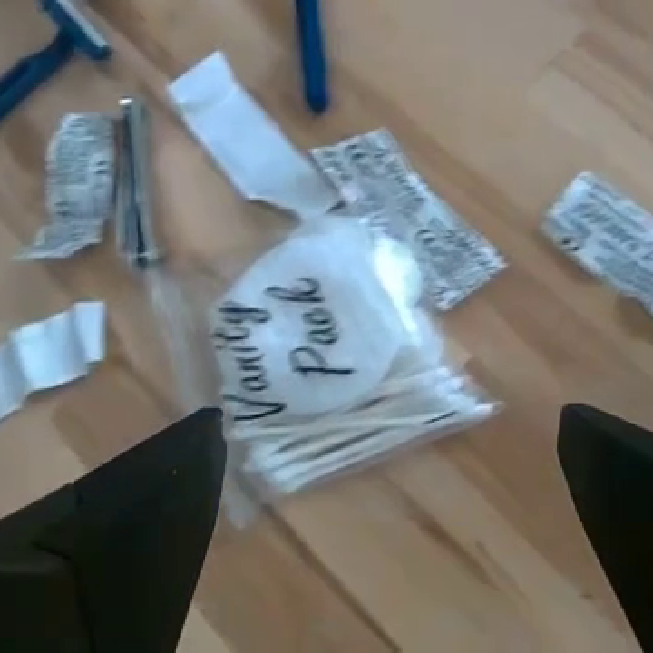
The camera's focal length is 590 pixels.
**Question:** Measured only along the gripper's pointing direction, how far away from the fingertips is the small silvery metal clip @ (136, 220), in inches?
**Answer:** 5.6

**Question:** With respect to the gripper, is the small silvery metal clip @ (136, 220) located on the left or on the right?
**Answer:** left

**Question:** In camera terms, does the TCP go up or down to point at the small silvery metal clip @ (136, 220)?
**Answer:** up

